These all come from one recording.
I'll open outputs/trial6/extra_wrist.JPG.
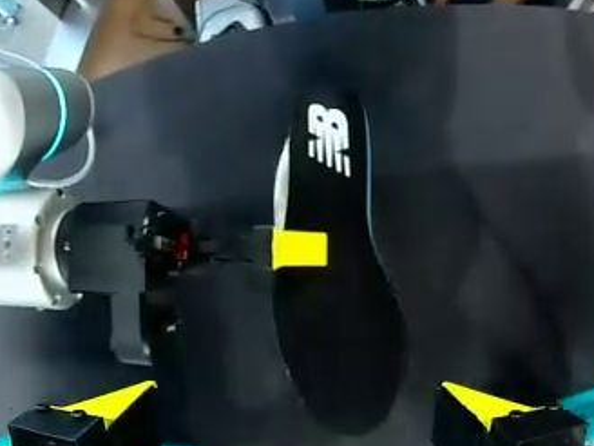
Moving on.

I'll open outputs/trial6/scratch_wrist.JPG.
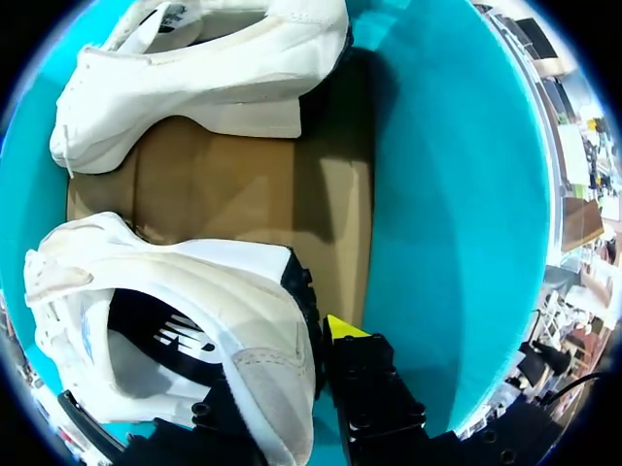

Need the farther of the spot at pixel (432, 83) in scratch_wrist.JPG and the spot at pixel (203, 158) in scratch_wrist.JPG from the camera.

The spot at pixel (203, 158) in scratch_wrist.JPG.

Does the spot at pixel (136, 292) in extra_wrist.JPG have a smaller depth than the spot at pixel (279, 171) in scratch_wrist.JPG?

No.

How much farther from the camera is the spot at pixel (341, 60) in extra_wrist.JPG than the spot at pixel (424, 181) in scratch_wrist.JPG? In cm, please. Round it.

45 centimetres.

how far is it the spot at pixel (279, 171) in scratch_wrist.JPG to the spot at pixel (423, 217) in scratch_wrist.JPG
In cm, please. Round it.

Approximately 10 centimetres.

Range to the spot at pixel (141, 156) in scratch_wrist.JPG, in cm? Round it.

Approximately 13 centimetres.

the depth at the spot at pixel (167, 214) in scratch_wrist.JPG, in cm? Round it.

Approximately 14 centimetres.

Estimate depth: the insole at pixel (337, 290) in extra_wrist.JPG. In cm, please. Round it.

Approximately 26 centimetres.

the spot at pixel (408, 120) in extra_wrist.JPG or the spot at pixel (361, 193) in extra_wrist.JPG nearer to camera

The spot at pixel (361, 193) in extra_wrist.JPG.

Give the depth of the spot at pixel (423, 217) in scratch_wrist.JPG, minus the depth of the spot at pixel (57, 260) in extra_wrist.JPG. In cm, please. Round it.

-13 centimetres.

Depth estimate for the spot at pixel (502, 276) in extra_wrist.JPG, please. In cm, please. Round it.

Approximately 45 centimetres.

